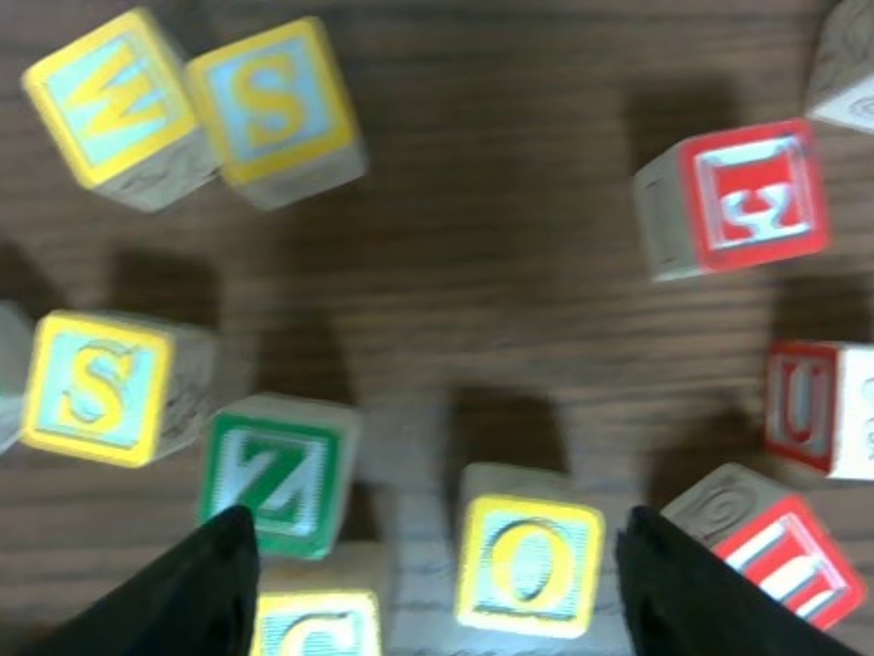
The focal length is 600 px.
Relative to the fingertips, the closer of the yellow block at (532, 546) and the white picture cube at (871, 404) is the yellow block.
